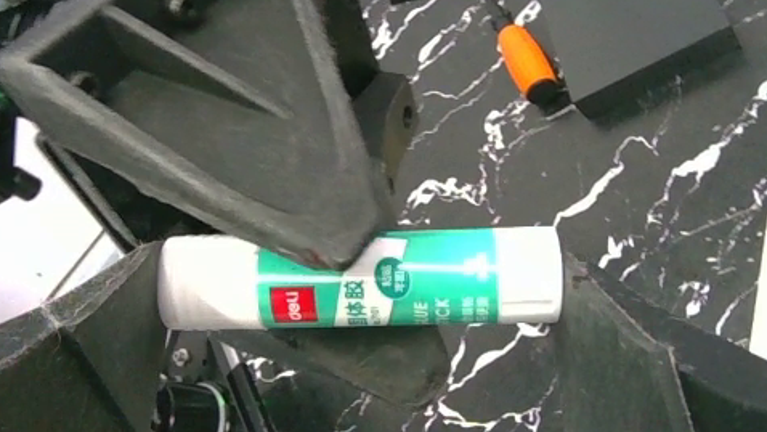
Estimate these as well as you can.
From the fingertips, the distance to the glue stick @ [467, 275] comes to 3.0 centimeters.
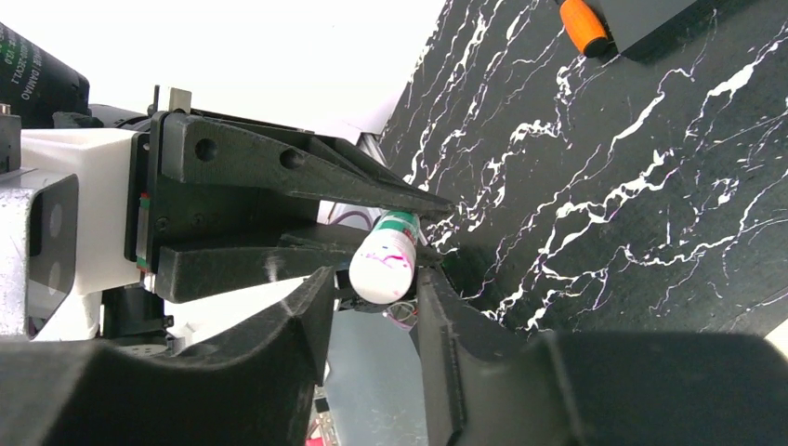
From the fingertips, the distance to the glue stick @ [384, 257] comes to 2.7 centimeters.
